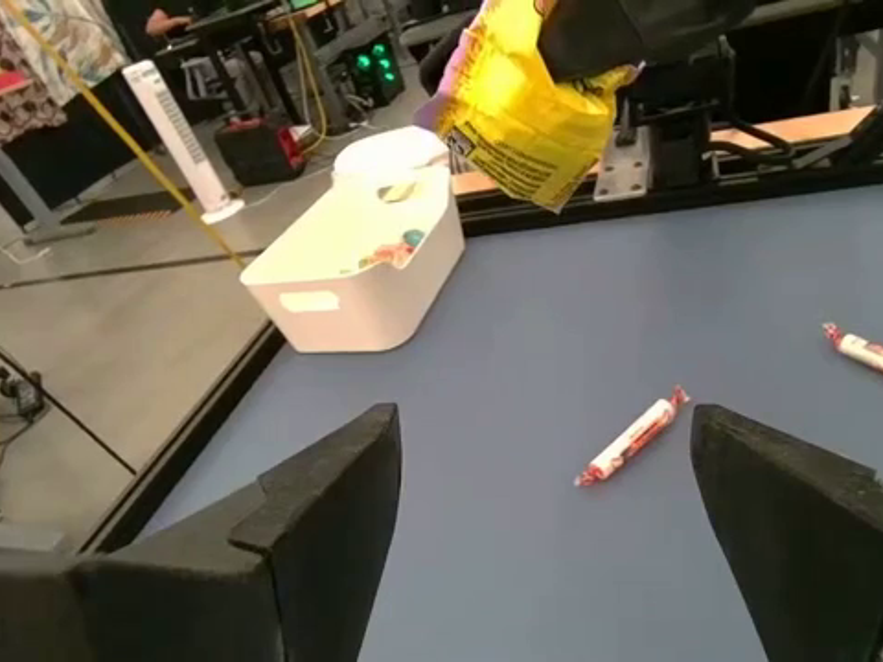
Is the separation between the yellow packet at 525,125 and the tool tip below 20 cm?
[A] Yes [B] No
A

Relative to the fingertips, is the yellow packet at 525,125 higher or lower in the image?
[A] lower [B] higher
B

